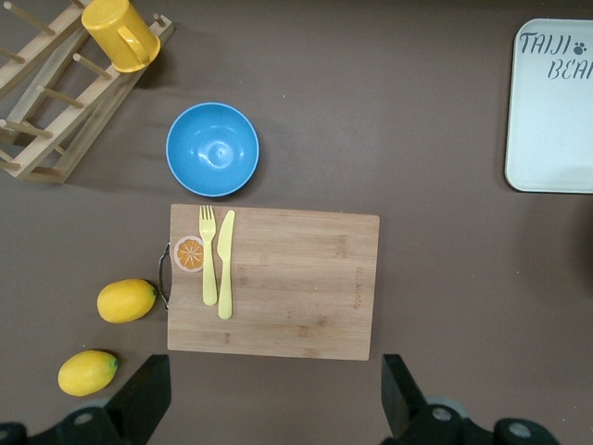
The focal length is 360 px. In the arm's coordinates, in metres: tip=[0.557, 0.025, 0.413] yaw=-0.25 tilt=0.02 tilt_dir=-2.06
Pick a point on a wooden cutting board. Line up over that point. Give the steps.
Wooden cutting board: pixel (303, 268)
Going straight down, the gripper lands at: (294, 238)
Error right in the image ≈ 0.013 m
Error up in the image ≈ -0.047 m
Image right, in the arm's axes = (cos(yaw), sin(yaw)) = (cos(-0.25), sin(-0.25)) = (0.969, -0.247)
Image up, in the arm's axes = (-sin(yaw), cos(yaw)) = (0.247, 0.969)
Move = error right × image right + error up × image up = 0.013 × (0.969, -0.247) + (-0.047) × (0.247, 0.969) = (0.001, -0.049) m
Target = tip + move = (0.557, 0.025) + (0.001, -0.049) = (0.558, -0.024) m
Distance to move = √(0.001² + (-0.049)²) = 0.049 m
Already lined up (within 0.02 m)? 0.049 ≥ 0.02, so no
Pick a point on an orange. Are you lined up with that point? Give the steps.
Orange: pixel (188, 252)
Going straight down, the gripper lands at: (294, 238)
Error right in the image ≈ -0.167 m
Error up in the image ≈ -0.019 m
Image right, in the arm's axes = (cos(yaw), sin(yaw)) = (cos(-0.25), sin(-0.25)) = (0.969, -0.247)
Image up, in the arm's axes = (-sin(yaw), cos(yaw)) = (0.247, 0.969)
Move = error right × image right + error up × image up = -0.167 × (0.969, -0.247) + (-0.019) × (0.247, 0.969) = (-0.167, 0.023) m
Target = tip + move = (0.557, 0.025) + (-0.167, 0.023) = (0.390, 0.048) m
Distance to move = √((-0.167)² + 0.023²) = 0.169 m
Lined up (within 0.02 m)? 0.169 ≥ 0.02, so no
